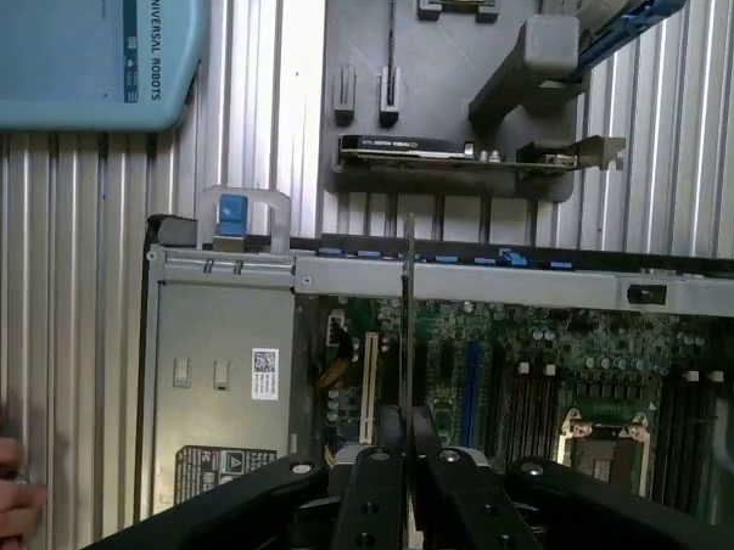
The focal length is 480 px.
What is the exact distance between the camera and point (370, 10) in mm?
385

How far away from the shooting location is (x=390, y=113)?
0.371m

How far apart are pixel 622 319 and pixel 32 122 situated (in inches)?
19.01

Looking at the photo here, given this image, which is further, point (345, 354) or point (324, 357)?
point (324, 357)

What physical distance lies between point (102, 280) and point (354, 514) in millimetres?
384

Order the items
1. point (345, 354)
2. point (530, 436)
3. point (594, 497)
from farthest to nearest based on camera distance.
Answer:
point (530, 436) > point (345, 354) > point (594, 497)

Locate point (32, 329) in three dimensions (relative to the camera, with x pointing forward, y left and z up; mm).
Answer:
(398, 281, -45)

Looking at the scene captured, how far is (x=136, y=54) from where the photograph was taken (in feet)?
1.166

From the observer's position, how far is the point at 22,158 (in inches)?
15.43

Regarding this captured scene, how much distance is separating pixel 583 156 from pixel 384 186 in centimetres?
15.4

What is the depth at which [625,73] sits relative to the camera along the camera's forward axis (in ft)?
1.314

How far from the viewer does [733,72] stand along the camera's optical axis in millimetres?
404

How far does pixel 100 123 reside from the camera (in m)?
0.356

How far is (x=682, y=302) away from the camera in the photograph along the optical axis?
0.766ft

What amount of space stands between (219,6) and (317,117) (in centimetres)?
12.0

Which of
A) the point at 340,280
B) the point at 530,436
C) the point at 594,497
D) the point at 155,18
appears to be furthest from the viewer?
the point at 530,436

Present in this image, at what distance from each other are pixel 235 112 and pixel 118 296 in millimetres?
181

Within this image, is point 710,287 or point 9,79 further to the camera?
point 9,79

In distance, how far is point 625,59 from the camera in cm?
40.0

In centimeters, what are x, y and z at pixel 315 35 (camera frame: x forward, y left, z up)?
(39.2, 4.2, 19.7)

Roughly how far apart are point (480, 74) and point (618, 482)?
353 mm

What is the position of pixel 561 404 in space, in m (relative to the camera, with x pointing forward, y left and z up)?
(0.388, -0.158, -0.106)

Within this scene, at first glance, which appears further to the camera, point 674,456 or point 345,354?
point 674,456
